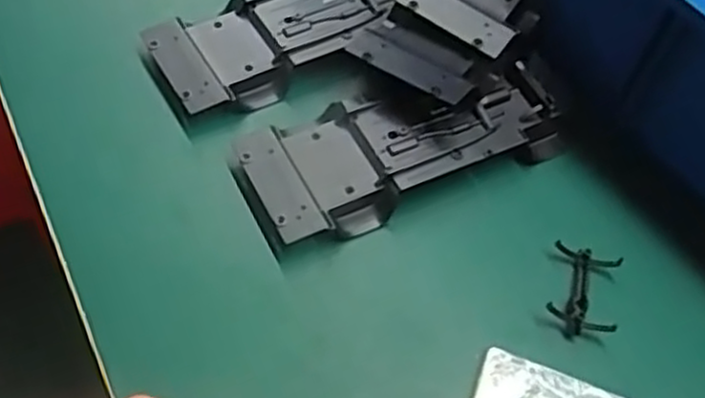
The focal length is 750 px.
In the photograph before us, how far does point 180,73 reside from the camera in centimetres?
43.3

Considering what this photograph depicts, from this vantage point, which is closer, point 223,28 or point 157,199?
point 157,199

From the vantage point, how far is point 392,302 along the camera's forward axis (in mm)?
377

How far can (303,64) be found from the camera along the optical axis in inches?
17.53

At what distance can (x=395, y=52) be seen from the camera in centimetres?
42.8

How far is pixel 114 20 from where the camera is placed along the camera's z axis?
46.3 centimetres

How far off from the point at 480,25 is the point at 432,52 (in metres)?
0.03

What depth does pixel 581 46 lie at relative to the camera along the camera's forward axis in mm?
447

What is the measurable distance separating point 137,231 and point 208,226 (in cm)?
3.7

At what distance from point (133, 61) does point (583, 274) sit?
284 mm

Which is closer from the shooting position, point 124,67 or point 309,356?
point 309,356

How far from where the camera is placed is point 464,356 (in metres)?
0.36

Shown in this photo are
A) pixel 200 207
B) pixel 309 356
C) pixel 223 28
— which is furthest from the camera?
pixel 223 28

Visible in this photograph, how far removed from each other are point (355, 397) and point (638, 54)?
0.782ft

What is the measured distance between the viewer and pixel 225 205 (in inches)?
16.03

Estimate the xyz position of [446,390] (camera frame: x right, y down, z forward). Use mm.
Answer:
(44, 89, 352)

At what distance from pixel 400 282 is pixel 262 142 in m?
0.11

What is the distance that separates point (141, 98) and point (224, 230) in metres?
0.10

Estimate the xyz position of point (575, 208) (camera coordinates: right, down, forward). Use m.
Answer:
(0.127, 0.005, 0.430)

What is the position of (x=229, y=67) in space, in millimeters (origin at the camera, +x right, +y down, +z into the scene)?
(-71, -76, 437)

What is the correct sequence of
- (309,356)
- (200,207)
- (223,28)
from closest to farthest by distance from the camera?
(309,356) → (200,207) → (223,28)

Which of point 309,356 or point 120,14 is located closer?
point 309,356

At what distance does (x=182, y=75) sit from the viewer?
43.2 cm
